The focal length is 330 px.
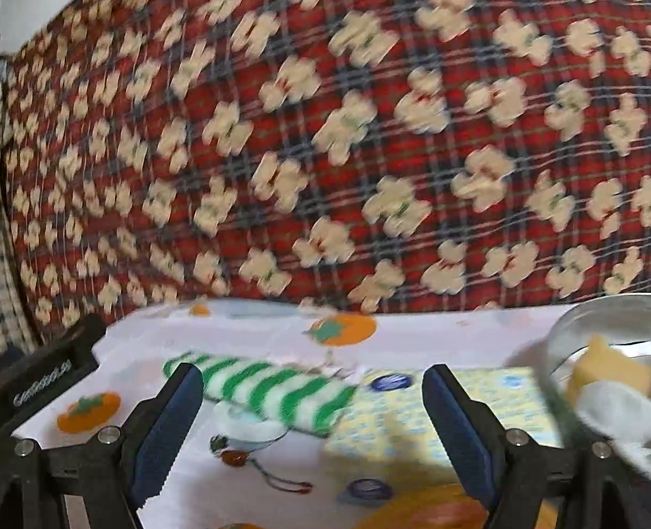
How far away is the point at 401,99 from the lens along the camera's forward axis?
0.336 meters

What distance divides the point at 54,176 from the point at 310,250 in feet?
2.096

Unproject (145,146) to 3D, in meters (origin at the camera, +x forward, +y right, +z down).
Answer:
(0.439, -0.280, -0.189)

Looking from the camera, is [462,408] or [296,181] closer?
[462,408]

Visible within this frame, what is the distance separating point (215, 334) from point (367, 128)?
0.348 meters

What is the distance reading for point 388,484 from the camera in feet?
0.489

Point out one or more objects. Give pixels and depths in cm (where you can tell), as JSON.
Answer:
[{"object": "beaded charm", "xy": [235, 459], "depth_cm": 21.4}, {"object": "yellow sponge", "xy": [613, 373]}, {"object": "round metal tin", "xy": [640, 489]}, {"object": "yellow patterned tissue pack", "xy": [410, 424], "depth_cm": 16.2}, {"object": "green-and-white striped rolled cloth", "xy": [265, 387], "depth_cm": 24.3}]

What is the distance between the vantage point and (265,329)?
1.486ft

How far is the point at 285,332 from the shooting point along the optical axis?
436 mm

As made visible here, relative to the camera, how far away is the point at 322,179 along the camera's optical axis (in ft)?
1.274

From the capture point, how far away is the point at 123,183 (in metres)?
0.471

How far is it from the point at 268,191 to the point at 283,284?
13.2 centimetres

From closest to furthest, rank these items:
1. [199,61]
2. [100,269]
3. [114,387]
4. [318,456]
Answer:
1. [318,456]
2. [114,387]
3. [199,61]
4. [100,269]

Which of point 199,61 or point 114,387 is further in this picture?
point 199,61

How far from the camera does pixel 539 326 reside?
0.337m

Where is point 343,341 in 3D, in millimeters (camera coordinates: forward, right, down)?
(391, 22, 93)

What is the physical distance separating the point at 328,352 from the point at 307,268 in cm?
12.1

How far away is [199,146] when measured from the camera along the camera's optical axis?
0.414 m
